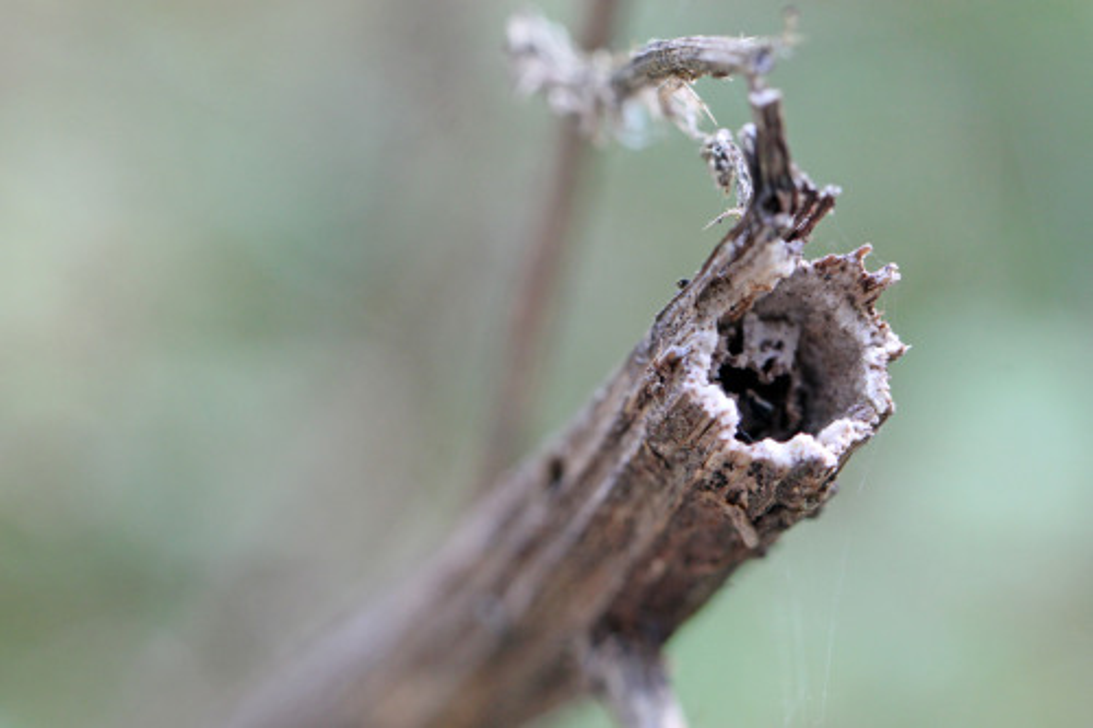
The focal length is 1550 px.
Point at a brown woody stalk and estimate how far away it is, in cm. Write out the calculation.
Position in the image: (635, 495)
Edge pixels: (234, 724), (864, 252)
Apparent span = √((864 - 234)² + (724 - 252)²) = 787 px
Physical span ≈ 4.0 cm
Depth = focal length · physical span / apparent span = 1550 · 4.0 / 787 = 7.9 cm
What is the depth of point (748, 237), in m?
0.068
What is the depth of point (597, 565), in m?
0.086
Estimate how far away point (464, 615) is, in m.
0.102
